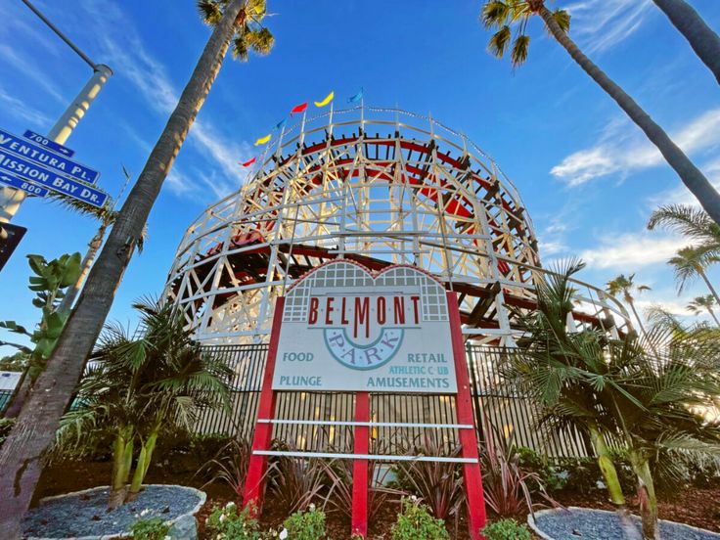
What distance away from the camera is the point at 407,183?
11.7 metres

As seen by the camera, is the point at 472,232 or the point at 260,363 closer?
the point at 260,363

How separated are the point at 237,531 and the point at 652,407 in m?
5.18

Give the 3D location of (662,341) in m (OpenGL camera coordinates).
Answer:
(4.05, -0.96, -4.18)

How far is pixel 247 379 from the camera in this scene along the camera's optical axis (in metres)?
7.13

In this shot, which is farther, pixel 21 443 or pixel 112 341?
pixel 112 341

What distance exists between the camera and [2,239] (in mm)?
3469

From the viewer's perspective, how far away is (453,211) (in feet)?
58.3

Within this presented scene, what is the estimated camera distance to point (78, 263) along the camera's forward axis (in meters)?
7.04

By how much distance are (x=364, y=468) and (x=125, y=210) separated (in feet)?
16.6

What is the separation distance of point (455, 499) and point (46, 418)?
5.31 metres

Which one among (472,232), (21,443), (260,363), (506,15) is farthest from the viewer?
(472,232)

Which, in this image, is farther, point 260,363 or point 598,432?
point 260,363

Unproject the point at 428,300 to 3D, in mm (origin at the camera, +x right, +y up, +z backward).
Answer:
(1095, -489, -4969)

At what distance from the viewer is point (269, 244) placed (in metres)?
10.3

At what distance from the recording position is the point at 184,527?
131 inches

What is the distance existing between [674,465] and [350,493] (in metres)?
4.23

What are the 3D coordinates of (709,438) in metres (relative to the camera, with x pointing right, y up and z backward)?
(4.31, -2.08, -3.85)

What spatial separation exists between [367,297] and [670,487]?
4780mm

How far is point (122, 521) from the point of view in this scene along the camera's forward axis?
3.87 metres

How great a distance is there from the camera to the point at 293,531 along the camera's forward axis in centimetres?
344

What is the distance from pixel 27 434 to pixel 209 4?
40.1 ft

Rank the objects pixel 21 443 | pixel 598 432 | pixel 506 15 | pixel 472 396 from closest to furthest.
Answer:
pixel 21 443
pixel 598 432
pixel 472 396
pixel 506 15
